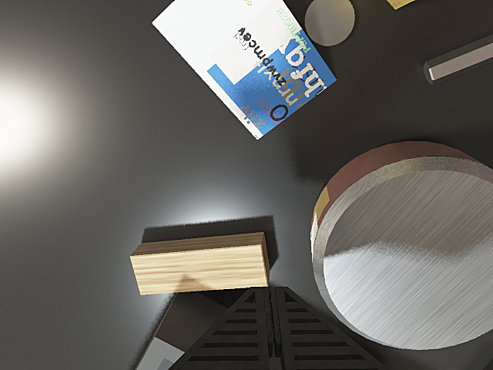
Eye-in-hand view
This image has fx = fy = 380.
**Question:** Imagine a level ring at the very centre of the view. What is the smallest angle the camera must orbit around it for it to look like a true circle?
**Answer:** 20 deg

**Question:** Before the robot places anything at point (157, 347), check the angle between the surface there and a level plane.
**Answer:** 0 deg

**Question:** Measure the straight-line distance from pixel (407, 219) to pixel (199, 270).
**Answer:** 9.6 centimeters

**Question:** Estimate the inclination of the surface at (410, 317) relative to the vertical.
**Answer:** 90 deg

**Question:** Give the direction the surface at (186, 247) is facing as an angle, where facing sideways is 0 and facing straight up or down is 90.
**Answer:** 0 deg

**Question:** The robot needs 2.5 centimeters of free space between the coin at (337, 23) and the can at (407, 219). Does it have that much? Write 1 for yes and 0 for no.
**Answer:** 1

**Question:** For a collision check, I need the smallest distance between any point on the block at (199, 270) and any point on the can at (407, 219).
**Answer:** 2.3 centimeters

